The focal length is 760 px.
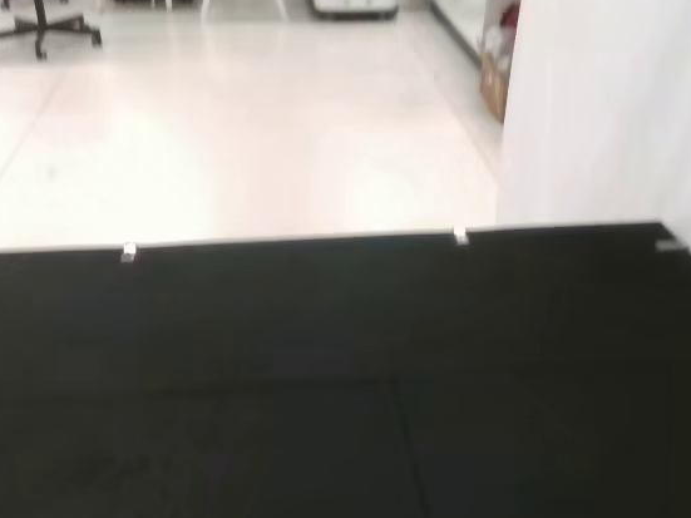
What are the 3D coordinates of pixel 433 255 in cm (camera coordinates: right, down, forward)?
(13.1, -0.6, 114.3)

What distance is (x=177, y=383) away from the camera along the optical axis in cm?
88.4

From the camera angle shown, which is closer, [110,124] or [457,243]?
[457,243]

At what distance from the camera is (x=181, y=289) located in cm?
105.5

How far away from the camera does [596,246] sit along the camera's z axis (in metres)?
1.17

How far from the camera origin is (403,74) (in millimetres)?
4137

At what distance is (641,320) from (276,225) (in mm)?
1833

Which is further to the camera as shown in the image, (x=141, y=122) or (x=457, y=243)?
(x=141, y=122)

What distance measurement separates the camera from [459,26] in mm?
4424

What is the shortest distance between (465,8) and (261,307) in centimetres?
367.0

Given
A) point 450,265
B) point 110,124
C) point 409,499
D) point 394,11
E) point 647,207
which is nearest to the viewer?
point 409,499

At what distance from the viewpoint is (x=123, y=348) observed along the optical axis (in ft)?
3.09

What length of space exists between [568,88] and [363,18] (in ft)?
12.32

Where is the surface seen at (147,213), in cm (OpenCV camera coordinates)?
(-71.2, -16.2, 277.6)

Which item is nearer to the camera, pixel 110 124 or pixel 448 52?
pixel 110 124

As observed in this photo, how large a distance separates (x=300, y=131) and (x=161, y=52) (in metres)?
1.38

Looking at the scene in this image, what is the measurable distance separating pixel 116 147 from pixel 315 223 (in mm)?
1068

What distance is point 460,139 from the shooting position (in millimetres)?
3403

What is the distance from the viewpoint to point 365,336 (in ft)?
3.17

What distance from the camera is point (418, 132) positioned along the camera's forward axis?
3.46 metres

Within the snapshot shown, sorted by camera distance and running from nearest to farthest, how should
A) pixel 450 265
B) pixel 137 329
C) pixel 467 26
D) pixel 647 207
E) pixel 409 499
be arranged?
1. pixel 409 499
2. pixel 137 329
3. pixel 450 265
4. pixel 647 207
5. pixel 467 26

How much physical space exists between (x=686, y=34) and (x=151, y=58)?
11.770 ft

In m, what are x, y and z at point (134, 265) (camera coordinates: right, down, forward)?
(-0.302, 0.009, 1.109)
